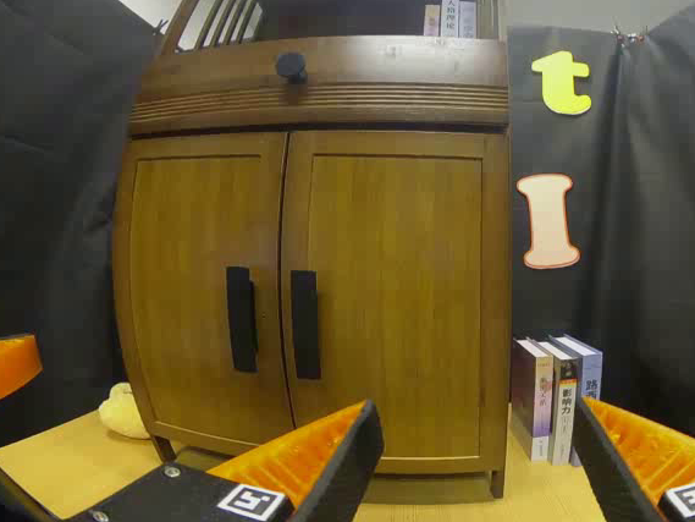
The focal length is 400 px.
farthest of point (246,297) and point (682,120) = point (682,120)
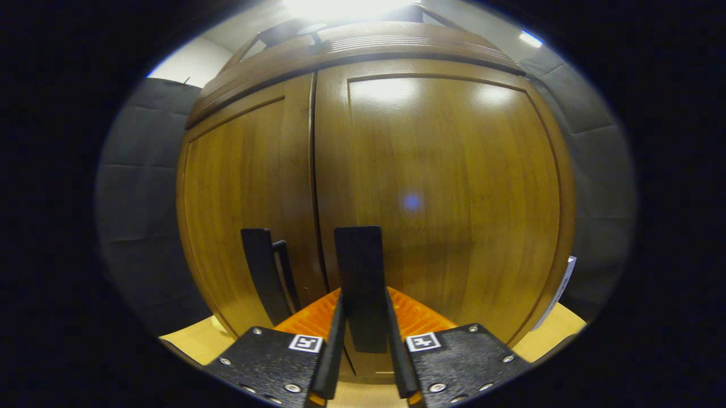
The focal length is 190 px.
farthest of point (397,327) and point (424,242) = point (424,242)
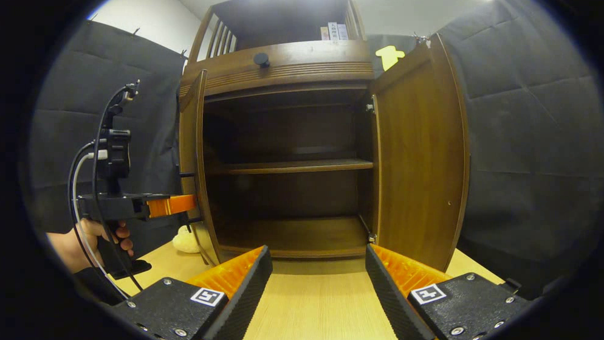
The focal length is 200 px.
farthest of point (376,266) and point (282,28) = point (282,28)
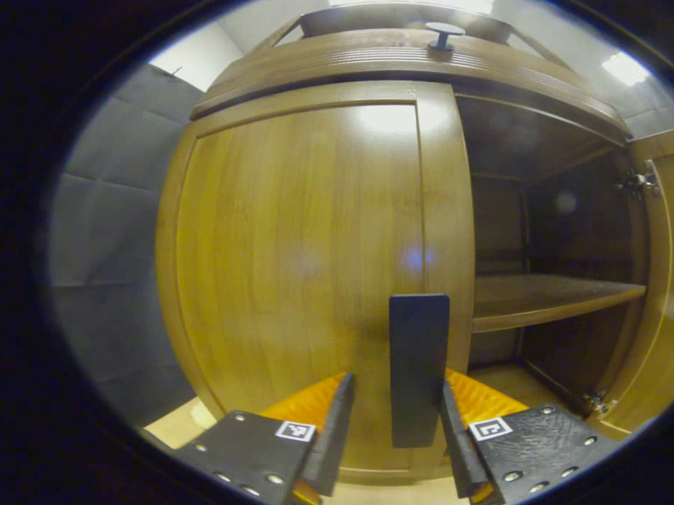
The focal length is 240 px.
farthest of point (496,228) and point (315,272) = point (496,228)
